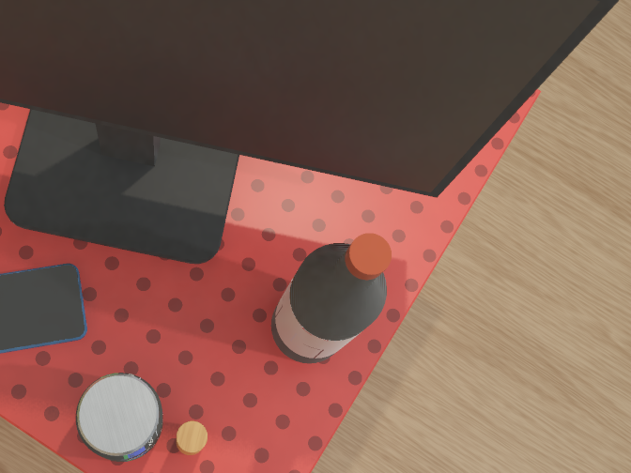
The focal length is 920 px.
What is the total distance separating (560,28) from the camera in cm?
55.0

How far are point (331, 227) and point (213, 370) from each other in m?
0.19

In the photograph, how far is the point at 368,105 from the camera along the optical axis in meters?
0.69

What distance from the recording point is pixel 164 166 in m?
0.94

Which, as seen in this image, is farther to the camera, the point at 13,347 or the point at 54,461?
the point at 54,461

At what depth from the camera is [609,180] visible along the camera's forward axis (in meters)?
1.89

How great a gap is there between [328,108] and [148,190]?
0.953 feet

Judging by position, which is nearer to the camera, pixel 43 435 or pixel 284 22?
pixel 284 22

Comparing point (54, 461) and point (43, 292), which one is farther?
point (54, 461)

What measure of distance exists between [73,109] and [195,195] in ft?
0.58

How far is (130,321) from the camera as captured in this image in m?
0.91

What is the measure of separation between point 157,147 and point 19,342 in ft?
0.77

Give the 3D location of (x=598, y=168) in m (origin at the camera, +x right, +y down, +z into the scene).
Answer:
(0.573, -0.138, 1.896)

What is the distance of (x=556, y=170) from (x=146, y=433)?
4.249 feet

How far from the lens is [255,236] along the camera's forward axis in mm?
949

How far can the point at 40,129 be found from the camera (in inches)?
36.75

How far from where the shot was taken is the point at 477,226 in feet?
5.98

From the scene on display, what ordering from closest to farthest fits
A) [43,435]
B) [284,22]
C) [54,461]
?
[284,22], [43,435], [54,461]

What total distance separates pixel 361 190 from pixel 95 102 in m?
0.32

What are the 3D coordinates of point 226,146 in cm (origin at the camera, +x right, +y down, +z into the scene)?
(-8.0, -8.0, 82.6)

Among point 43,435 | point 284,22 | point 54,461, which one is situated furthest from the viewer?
point 54,461

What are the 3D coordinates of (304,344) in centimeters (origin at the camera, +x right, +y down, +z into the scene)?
(-1.0, 9.7, 83.0)

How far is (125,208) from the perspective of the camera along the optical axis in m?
0.93
